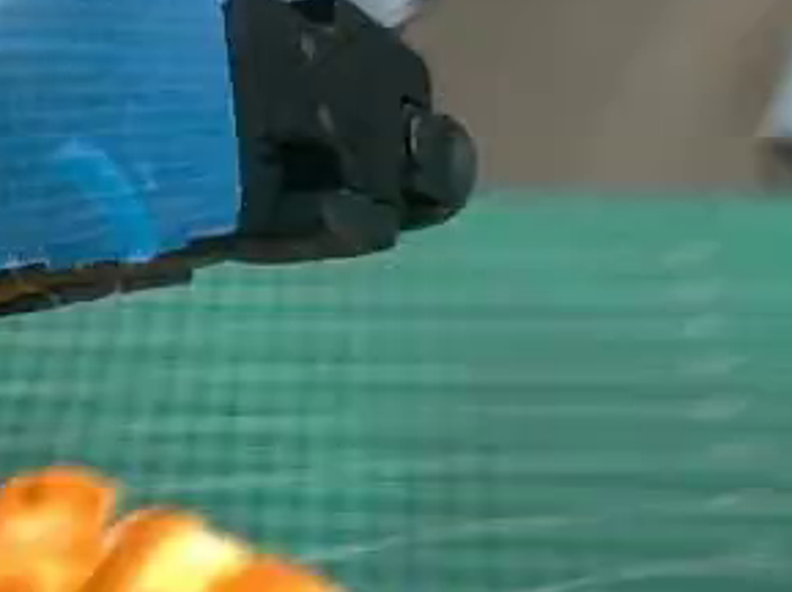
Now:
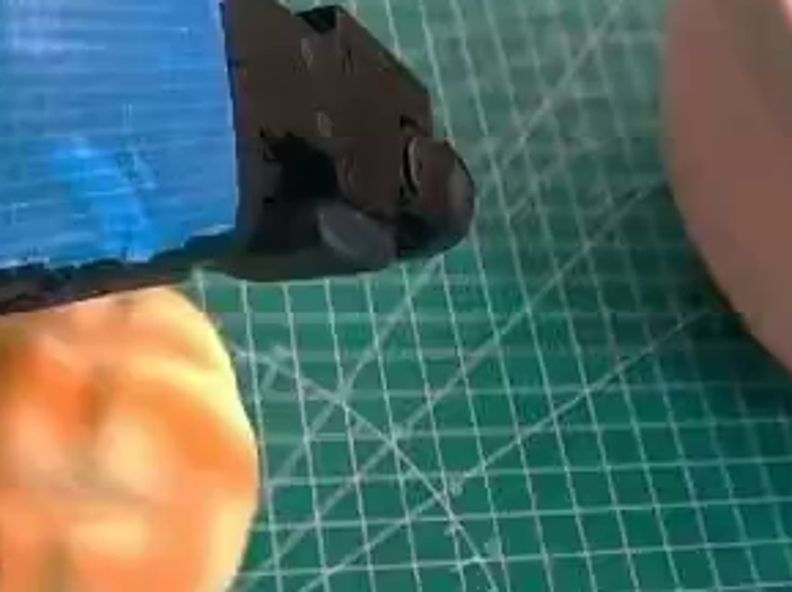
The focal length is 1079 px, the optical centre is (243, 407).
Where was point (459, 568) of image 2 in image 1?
out of view
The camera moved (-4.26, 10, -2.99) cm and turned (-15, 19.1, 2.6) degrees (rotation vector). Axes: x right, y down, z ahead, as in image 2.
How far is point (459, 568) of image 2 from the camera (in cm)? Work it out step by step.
Match in image 1: out of view, so can't triangulate
Depth ≈ 22.1 cm
